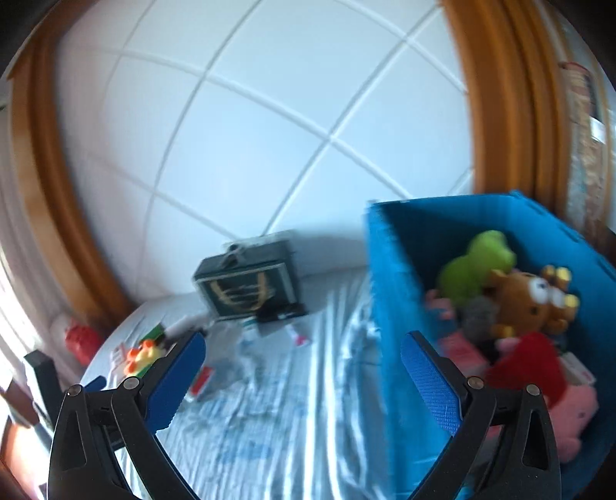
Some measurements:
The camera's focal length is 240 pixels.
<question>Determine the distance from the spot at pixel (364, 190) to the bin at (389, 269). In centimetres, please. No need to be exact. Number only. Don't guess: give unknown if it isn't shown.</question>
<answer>42</answer>
